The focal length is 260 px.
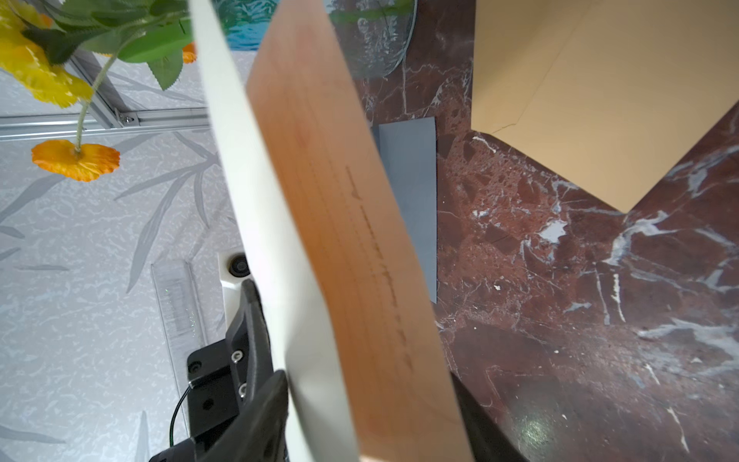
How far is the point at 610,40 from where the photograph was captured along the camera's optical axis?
0.502ft

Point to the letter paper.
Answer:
(340, 240)

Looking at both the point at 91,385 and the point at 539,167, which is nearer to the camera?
the point at 539,167

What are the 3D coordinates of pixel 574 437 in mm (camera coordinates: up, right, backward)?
(-167, 188, -227)

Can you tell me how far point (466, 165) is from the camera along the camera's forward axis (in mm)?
261

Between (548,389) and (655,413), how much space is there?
2.83 inches

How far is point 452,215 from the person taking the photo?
292 millimetres

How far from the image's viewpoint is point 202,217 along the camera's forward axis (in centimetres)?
62.8

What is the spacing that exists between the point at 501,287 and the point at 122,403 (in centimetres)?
74.5

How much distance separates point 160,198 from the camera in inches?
23.50

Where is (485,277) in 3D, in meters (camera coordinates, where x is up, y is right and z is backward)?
(-0.043, 0.130, -0.272)

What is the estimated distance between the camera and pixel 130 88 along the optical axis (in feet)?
1.656

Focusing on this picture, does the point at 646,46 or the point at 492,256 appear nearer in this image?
the point at 646,46

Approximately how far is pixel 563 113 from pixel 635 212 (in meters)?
0.075

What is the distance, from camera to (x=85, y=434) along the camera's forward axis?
1.669ft

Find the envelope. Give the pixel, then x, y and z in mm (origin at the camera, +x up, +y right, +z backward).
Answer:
(600, 100), at (77, 150, -163)

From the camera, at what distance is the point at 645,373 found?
0.175 meters

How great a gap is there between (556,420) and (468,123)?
269mm

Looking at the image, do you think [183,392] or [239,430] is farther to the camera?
[183,392]
